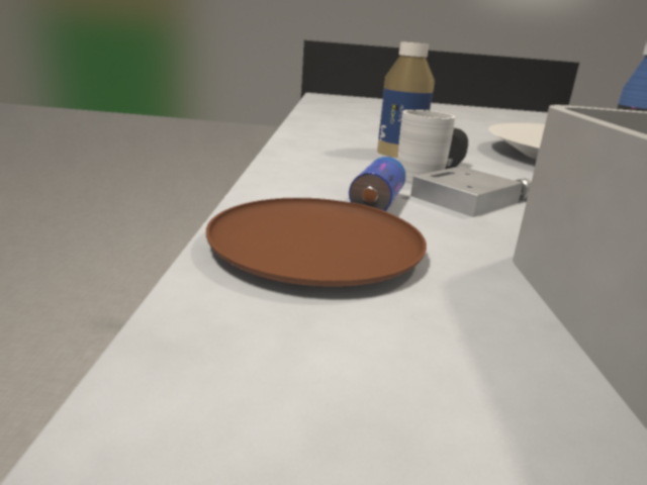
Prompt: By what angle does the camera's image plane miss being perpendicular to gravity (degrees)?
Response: 68

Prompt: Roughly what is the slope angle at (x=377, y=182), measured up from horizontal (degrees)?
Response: 88

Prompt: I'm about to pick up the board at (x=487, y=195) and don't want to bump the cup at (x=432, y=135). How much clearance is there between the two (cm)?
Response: 0.7

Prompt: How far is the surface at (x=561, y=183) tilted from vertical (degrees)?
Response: 0

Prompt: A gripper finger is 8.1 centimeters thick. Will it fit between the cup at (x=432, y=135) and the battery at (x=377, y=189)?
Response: No.

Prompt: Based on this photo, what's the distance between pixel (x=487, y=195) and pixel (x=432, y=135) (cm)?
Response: 8.1

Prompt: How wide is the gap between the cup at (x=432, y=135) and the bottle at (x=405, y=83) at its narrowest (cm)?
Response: 6.6

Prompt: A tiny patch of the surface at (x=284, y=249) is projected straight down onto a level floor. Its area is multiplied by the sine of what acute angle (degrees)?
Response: 90

